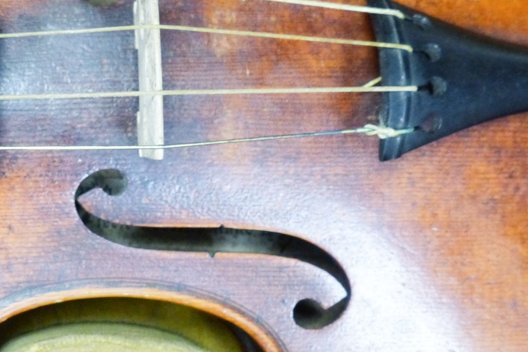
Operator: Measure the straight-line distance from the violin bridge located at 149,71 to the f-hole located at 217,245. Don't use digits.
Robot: five centimetres
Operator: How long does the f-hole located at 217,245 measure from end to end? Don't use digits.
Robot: seven centimetres
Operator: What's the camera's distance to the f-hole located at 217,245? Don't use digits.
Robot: twenty-eight centimetres
